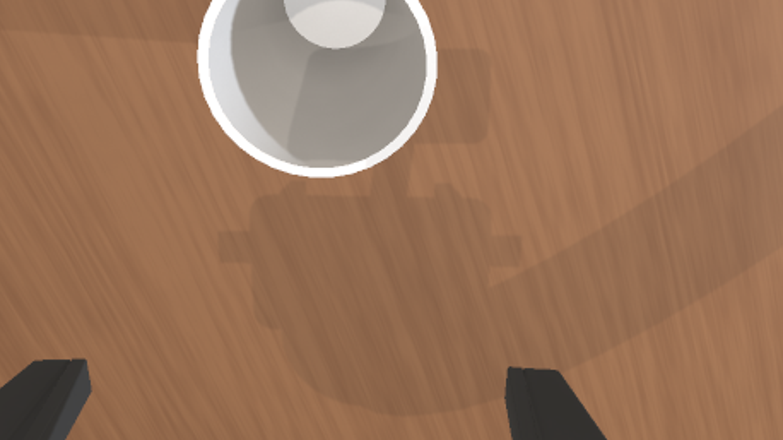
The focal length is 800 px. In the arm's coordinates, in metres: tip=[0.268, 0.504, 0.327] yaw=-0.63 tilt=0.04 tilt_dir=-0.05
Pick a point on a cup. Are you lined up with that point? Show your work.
Cup: pixel (317, 59)
Spot straight below the gripper: (350, 4)
Offset right in the image ≈ -0.013 m
Offset up in the image ≈ -0.019 m
Image right, in the arm's axes = (cos(yaw), sin(yaw)) = (cos(-0.63), sin(-0.63)) = (0.808, -0.589)
Image up, in the arm's axes = (-sin(yaw), cos(yaw)) = (0.589, 0.808)
Move = offset right * image right + offset up * image up = -0.013 * (0.808, -0.589) + (-0.019) * (0.589, 0.808) = (-0.022, -0.008) m
Target = tip + move = (0.268, 0.504) + (-0.022, -0.008) = (0.246, 0.496) m
Distance to move = sqrt((-0.022)^2 + (-0.008)^2) = 0.023 m
Lined up (within 0.02 m)? 0.023 >= 0.02, so no
